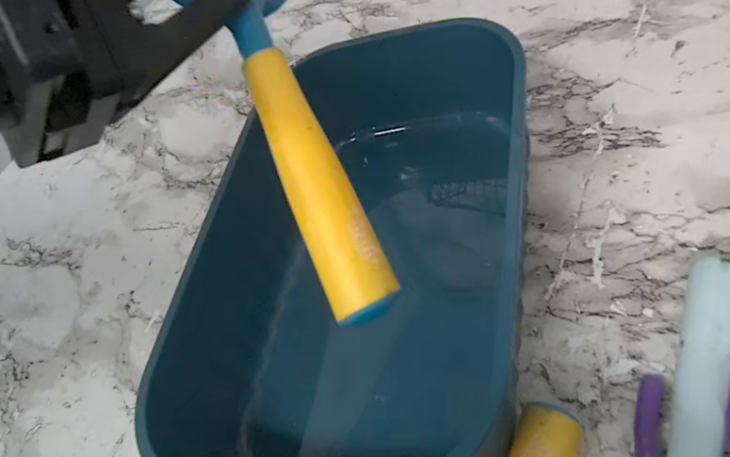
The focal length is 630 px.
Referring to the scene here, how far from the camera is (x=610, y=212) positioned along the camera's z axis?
315mm

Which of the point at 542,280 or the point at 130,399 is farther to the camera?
the point at 130,399

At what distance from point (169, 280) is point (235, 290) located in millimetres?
106

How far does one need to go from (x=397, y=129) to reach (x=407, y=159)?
24mm

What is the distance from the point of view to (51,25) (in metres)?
0.17

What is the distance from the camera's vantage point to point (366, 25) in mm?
498

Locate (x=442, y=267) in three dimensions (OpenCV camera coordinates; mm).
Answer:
(43, 19, 336)

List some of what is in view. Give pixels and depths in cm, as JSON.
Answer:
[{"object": "rake", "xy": [313, 183], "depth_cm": 23.5}, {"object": "box", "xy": [348, 418], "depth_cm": 31.2}]

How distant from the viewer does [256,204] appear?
0.35 m

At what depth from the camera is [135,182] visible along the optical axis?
506mm

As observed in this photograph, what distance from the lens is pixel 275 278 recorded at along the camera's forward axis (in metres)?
0.36

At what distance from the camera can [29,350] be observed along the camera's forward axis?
442mm

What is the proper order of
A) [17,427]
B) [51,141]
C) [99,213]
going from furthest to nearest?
[99,213], [17,427], [51,141]

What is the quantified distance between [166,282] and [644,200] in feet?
0.97

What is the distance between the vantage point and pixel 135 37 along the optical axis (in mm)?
194

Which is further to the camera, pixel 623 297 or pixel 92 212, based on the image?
pixel 92 212

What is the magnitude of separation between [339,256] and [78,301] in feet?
0.94

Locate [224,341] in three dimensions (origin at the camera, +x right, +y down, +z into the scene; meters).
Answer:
(-0.068, 0.052, 0.326)
